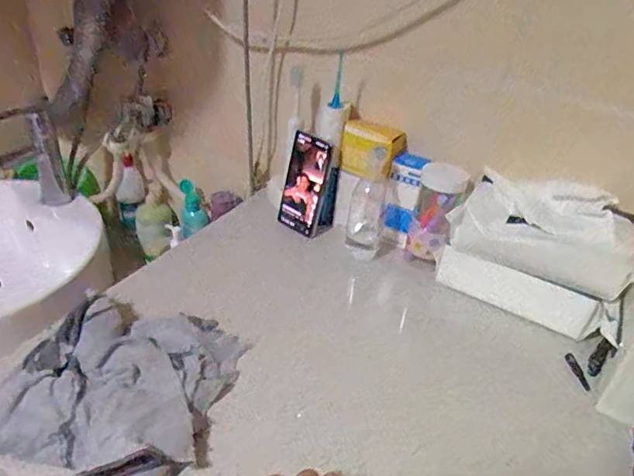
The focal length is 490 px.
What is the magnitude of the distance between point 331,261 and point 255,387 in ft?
0.947

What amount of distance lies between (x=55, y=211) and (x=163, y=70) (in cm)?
37.3

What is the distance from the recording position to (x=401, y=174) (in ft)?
2.415

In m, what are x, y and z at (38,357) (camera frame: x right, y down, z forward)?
(-0.298, 0.128, 0.527)

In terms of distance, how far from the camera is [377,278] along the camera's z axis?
767mm

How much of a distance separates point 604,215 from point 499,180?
0.460 ft

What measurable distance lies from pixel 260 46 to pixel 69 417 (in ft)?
1.955

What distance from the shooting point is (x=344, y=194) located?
0.760 meters

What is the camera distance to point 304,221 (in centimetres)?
78.8

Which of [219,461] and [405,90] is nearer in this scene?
[219,461]

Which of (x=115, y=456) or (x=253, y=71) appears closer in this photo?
(x=115, y=456)

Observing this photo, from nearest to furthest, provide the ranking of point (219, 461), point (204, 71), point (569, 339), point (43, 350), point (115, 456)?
point (115, 456)
point (219, 461)
point (43, 350)
point (569, 339)
point (204, 71)

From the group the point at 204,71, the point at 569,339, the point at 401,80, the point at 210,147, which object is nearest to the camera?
the point at 569,339

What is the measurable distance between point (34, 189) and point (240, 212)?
484 mm

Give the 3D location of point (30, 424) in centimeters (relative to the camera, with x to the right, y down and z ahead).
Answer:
(-26.2, 17.1, 45.1)

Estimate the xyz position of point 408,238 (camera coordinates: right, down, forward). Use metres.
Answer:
(0.140, 0.001, 0.751)

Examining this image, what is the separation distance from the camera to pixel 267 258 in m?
0.803

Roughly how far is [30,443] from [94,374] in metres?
0.081

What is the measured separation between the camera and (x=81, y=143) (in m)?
1.047

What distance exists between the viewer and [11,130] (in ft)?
3.029

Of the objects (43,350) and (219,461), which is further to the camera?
(43,350)

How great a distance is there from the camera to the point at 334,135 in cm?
75.0

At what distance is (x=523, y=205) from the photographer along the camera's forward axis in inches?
25.70
